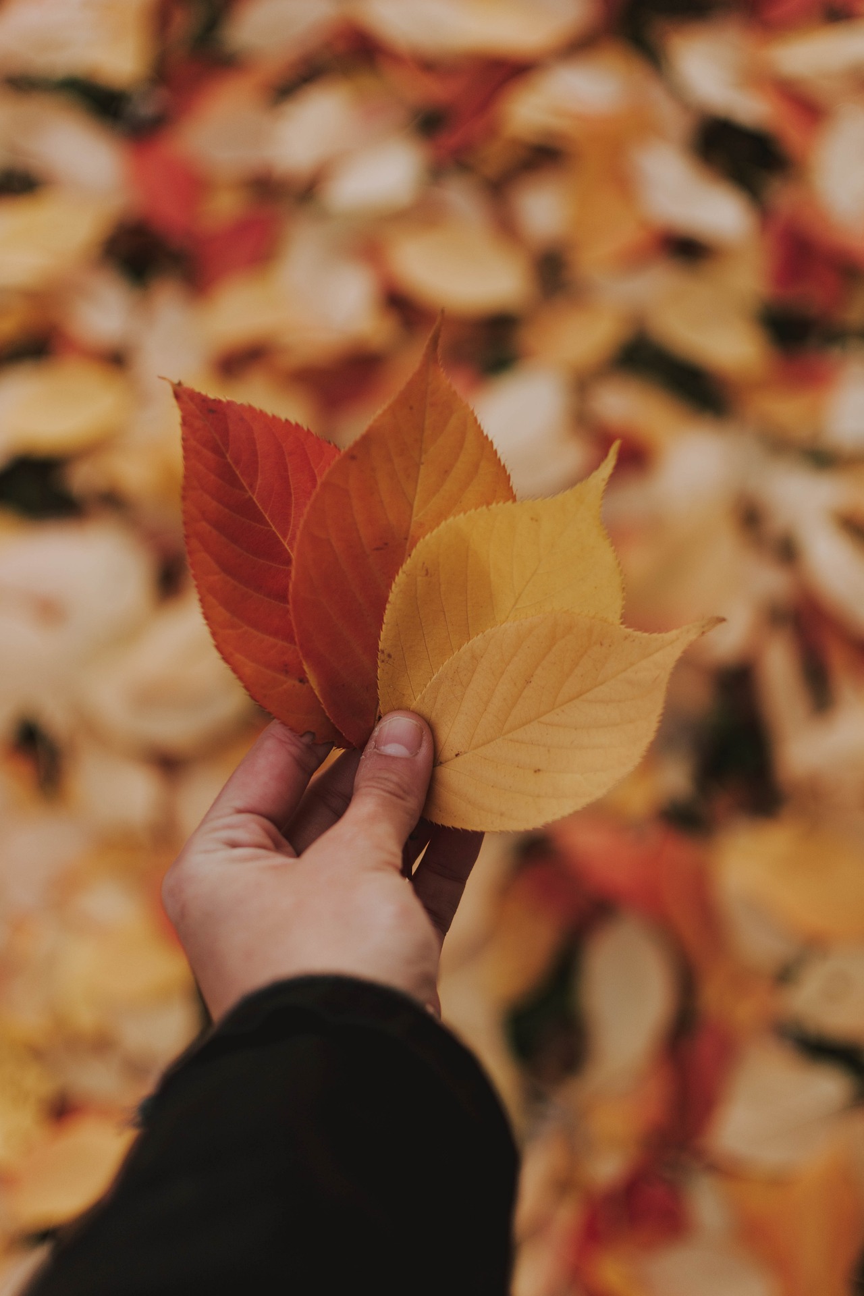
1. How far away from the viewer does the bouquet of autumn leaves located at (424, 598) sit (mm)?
Relative to the camera, the bouquet of autumn leaves located at (424, 598) sits at a depth of 375 millimetres.
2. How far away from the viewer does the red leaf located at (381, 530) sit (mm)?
Relative to the camera, the red leaf located at (381, 530) sits at a depth of 381 millimetres.
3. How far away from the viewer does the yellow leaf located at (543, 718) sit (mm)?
Relative to the camera, the yellow leaf located at (543, 718) sits at a depth of 366 millimetres.
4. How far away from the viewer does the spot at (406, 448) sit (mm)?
Relative to the camera, the spot at (406, 448) sits at a depth of 374 millimetres.
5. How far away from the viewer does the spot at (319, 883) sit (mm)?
Relative to the camera, the spot at (319, 883) sits at a depth of 375 millimetres.
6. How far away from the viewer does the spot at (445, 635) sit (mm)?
Relative to the camera, the spot at (445, 635) sits at a depth of 381 millimetres.
